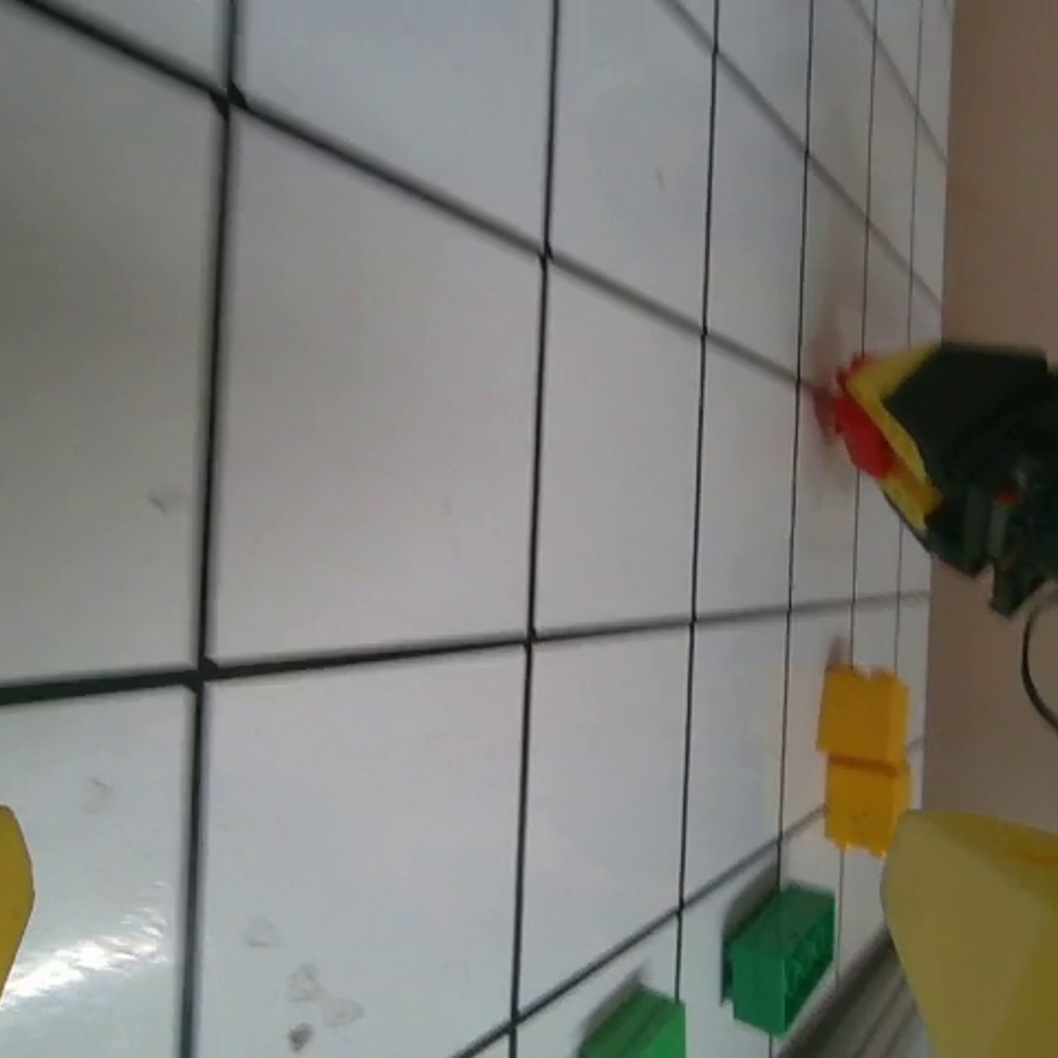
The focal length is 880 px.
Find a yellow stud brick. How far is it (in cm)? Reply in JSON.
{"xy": [860, 706], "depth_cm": 40.9}
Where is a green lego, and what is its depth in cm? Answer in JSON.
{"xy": [783, 946], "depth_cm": 32.6}
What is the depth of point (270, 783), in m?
0.16
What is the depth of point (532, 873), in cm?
23.0
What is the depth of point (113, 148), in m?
0.14
